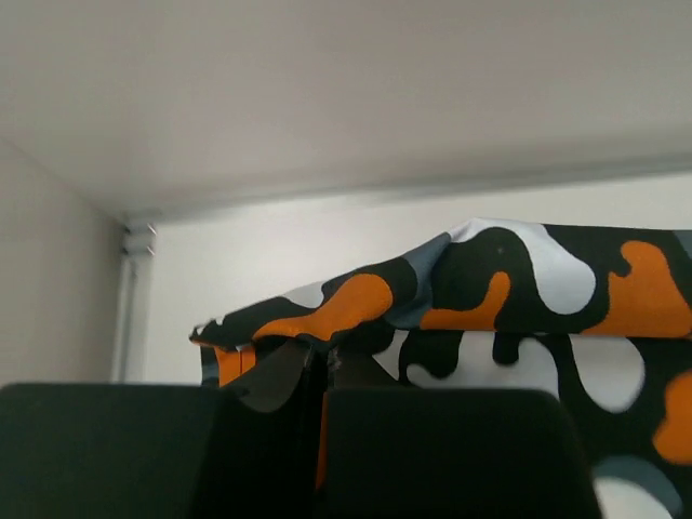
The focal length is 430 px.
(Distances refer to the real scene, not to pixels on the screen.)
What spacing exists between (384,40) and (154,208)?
1.180ft

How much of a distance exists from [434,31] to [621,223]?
330 millimetres

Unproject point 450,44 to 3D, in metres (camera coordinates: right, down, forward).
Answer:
(0.081, -0.171, 0.329)

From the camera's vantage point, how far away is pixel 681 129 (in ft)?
1.564

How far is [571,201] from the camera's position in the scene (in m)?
0.498

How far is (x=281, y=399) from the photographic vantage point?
0.226 ft

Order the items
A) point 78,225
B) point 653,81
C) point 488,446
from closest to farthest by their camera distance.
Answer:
point 488,446 < point 653,81 < point 78,225

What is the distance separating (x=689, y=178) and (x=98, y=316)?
28.57 inches

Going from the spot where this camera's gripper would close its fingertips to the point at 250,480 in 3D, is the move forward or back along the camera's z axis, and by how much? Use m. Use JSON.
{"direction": "back", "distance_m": 0.103}

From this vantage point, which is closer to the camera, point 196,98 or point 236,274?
point 196,98

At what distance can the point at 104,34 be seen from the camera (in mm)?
294

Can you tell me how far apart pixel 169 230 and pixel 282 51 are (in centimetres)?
29.0

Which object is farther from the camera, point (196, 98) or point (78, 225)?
point (78, 225)

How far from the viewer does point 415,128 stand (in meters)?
0.433

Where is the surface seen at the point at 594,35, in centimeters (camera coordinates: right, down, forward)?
(19.5, -18.0, 33.0)

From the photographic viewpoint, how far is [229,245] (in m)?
0.511

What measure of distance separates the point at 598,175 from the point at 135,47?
19.74 inches

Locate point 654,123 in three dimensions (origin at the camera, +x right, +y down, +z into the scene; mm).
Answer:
(338, -153, 460)

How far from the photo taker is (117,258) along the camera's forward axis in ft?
1.736

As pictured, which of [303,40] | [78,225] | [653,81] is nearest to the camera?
[303,40]

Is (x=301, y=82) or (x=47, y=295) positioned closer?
(x=301, y=82)

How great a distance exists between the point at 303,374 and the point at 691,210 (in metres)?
0.577

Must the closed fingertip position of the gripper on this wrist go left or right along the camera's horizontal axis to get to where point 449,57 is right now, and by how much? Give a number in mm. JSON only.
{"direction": "right", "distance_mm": 90}

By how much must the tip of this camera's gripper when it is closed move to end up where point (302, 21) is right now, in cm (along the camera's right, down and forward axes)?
(-2.5, -18.8, 14.8)

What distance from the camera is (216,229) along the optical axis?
1.701 feet

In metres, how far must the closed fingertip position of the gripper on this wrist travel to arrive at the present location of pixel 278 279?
0.352

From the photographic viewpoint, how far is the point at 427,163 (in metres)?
0.501
